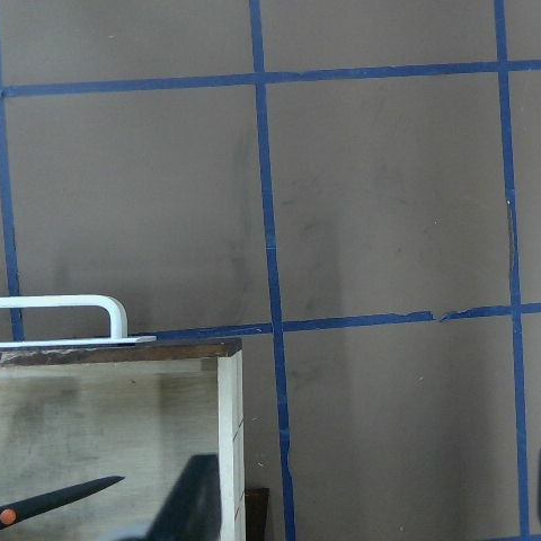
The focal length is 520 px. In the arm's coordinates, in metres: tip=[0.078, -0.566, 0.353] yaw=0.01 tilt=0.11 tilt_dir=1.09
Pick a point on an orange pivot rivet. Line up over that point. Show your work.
Orange pivot rivet: pixel (9, 515)
Spot straight below the gripper: (330, 332)
Error right in the image ≈ -0.224 m
Error up in the image ≈ -0.101 m
Image right, in the arm's axes = (cos(yaw), sin(yaw)) = (cos(0.01), sin(0.01)) = (1.000, 0.010)
Image up, in the arm's axes = (-sin(yaw), cos(yaw)) = (-0.010, 1.000)
Move = error right * image right + error up * image up = -0.224 * (1.000, 0.010) + (-0.101) * (-0.010, 1.000) = (-0.223, -0.103) m
Goal = tip + move = (0.078, -0.566) + (-0.223, -0.103) = (-0.145, -0.669) m
Length of the move = sqrt((-0.223)^2 + (-0.103)^2) = 0.246 m
Lined up to begin with (within 0.02 m)? 0.246 >= 0.02, so no
